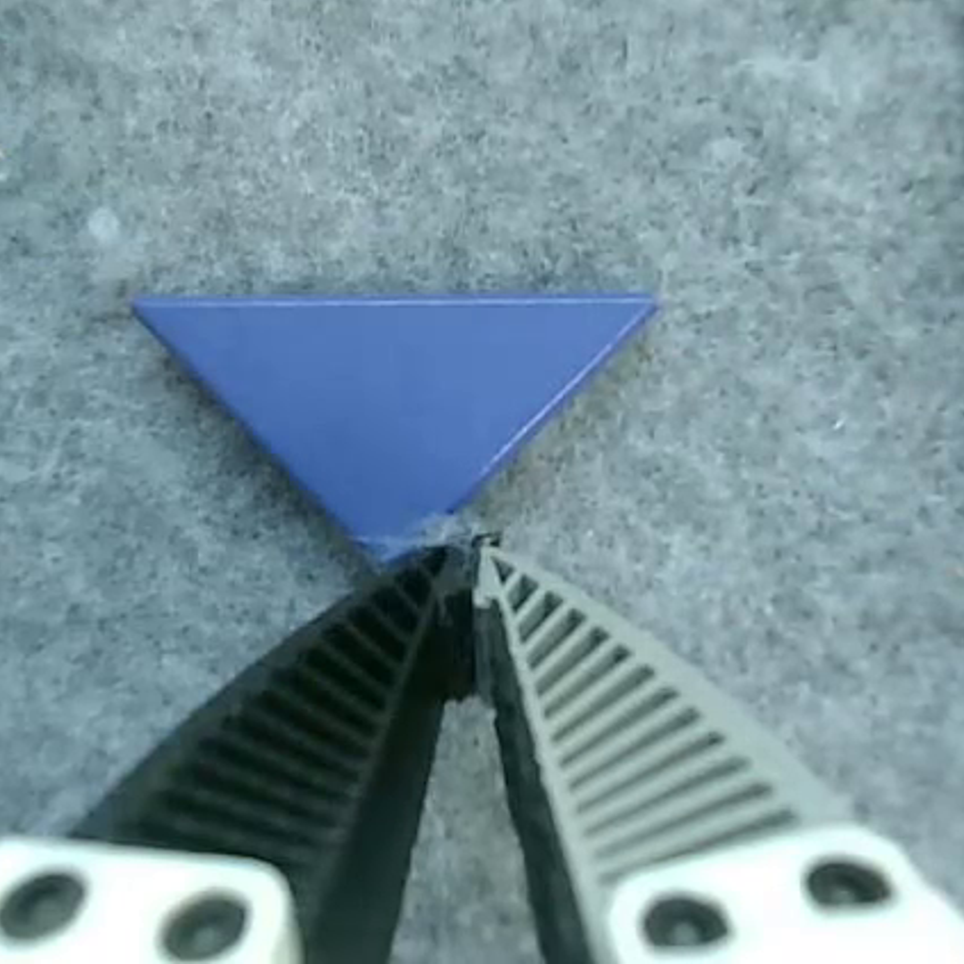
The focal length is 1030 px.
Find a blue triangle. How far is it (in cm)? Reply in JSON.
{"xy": [395, 404], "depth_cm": 12.1}
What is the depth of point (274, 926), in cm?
6.9
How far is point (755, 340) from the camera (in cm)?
12.6
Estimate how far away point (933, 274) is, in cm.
12.5
